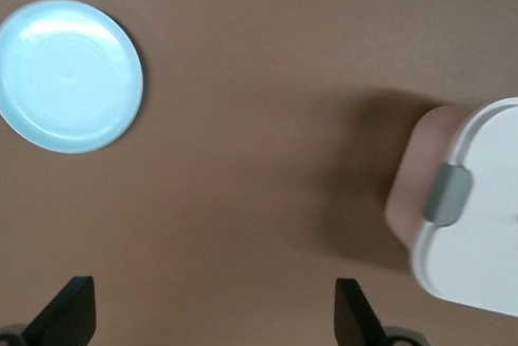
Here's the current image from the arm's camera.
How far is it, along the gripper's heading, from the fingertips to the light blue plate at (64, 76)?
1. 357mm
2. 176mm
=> 1
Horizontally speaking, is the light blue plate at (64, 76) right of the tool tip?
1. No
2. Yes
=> 1
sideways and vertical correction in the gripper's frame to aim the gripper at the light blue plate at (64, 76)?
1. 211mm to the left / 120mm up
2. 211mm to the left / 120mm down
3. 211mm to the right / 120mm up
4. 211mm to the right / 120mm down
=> 1
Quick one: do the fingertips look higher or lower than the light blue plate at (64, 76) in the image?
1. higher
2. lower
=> 2
